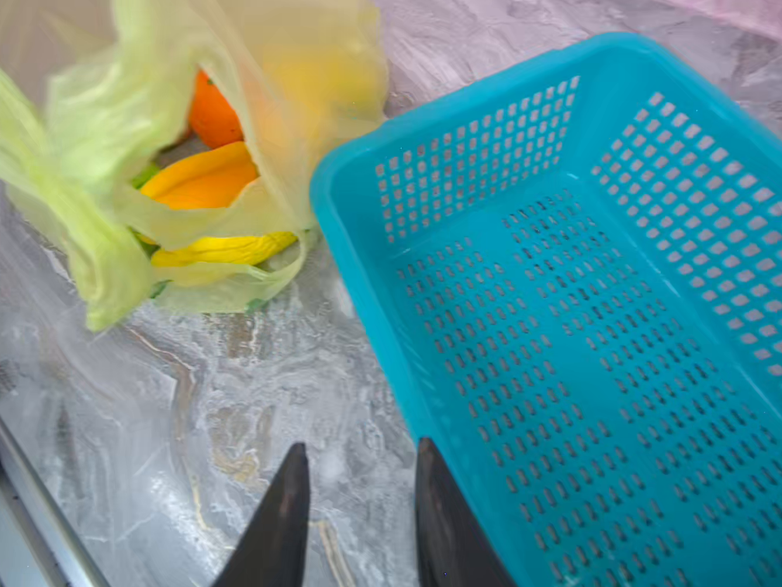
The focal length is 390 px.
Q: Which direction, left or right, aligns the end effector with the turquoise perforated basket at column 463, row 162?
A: Confirmed: right.
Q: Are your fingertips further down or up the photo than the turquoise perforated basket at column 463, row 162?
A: The fingertips are further down in the photo.
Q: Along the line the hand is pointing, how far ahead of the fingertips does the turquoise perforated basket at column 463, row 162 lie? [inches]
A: Approximately 8.8 in.
